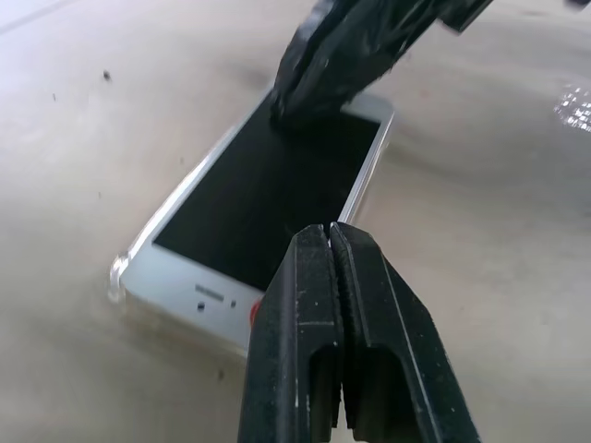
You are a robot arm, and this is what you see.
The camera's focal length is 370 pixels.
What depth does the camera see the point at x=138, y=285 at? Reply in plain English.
95 mm.
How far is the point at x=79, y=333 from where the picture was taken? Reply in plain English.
Approximately 93 mm.
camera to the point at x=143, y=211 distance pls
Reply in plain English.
120 mm, roughly.
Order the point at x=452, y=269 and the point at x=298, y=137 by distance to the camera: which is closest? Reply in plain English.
The point at x=452, y=269 is closer to the camera.
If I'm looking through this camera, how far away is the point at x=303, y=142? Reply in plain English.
I'd say 134 mm.
